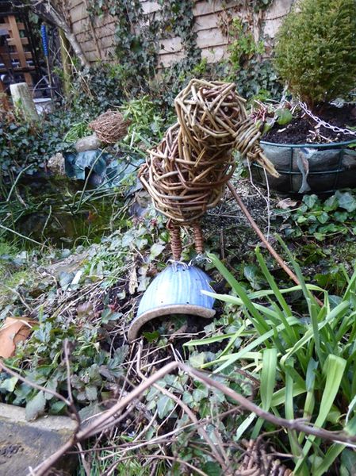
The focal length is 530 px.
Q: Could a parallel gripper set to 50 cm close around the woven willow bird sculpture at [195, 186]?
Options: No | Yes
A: Yes
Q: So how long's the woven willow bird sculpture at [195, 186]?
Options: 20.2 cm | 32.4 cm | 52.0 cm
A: 52.0 cm
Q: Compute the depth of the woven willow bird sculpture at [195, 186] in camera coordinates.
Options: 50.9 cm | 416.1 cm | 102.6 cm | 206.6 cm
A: 102.6 cm
